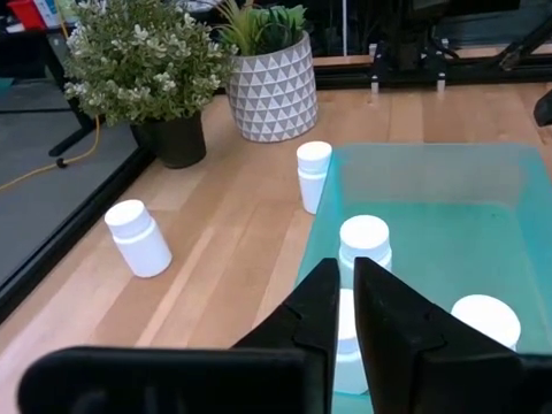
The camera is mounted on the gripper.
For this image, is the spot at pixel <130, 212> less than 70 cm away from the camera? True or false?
True
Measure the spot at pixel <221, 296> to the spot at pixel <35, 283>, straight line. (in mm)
~206 mm
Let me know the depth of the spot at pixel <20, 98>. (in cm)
~414.7 cm
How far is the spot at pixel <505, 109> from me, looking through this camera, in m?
~0.523 m
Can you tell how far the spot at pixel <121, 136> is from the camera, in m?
~3.000 m
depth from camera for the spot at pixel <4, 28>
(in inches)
~91.3 in
